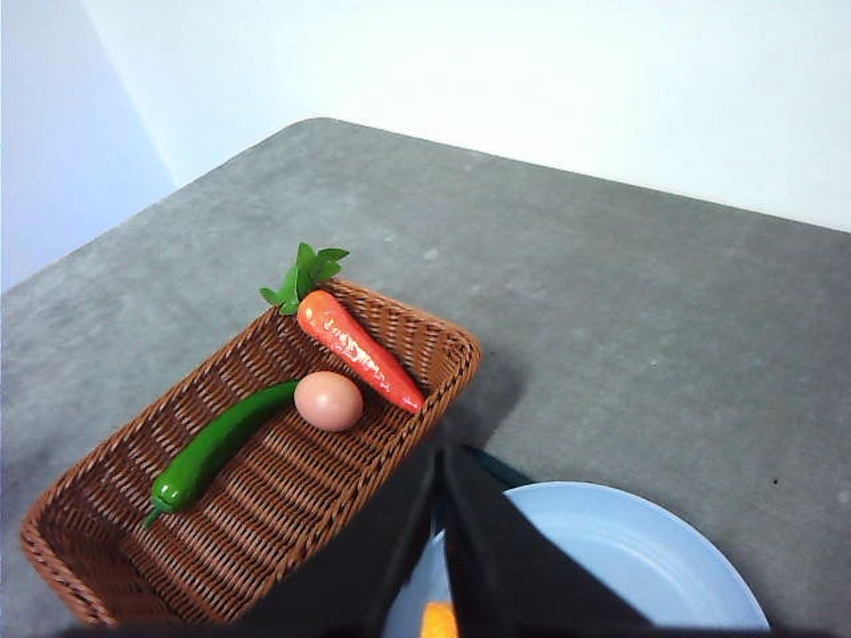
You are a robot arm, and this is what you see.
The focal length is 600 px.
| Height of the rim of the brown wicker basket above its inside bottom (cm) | 5.3 |
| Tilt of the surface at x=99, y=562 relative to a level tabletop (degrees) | 69 |
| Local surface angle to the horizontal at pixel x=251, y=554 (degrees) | 2 |
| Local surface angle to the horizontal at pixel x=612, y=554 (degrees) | 18 |
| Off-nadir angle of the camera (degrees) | 49 |
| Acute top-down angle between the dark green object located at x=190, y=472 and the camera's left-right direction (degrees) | 57 |
